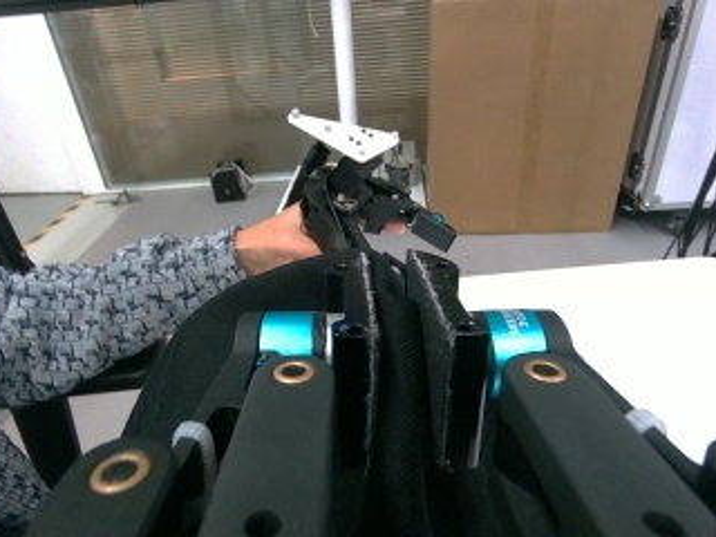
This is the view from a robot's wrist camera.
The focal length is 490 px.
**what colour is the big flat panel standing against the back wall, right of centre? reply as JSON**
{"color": "brown"}

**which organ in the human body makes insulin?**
The pancreas

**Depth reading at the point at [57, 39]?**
The depth is 2.38 meters.

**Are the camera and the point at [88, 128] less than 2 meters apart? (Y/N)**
N

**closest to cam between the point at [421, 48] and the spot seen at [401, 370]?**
The spot seen at [401, 370] is closer to the camera.

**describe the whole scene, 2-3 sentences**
The view looks out over a black gripper with two jaws and teal parts, with dark fabric between and behind the jaws. A person in a patterned long sleeve reaches in from the left, with a hand at a black device that has a white plate on top. Behind are a grey floor, a window with blinds, a large brown panel and a white surface on the right.

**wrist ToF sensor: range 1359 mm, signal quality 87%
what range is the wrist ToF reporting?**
The wrist ToF reports a range of 1359 mm.

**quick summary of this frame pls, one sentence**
A black two-jaw gripper holds dark fabric in the foreground while a person's hand holds another black gripper-like device behind it.

